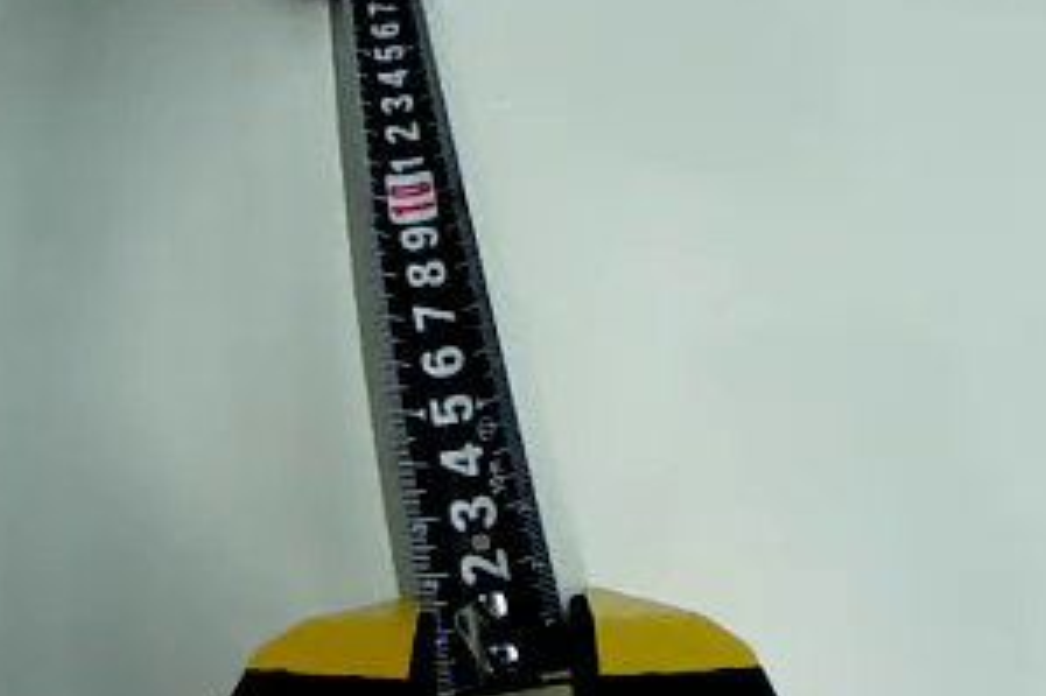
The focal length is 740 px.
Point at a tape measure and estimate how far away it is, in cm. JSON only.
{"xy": [449, 445], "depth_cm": 13.4}
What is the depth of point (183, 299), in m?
0.165
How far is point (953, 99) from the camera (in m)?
0.196
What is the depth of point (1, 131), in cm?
20.0
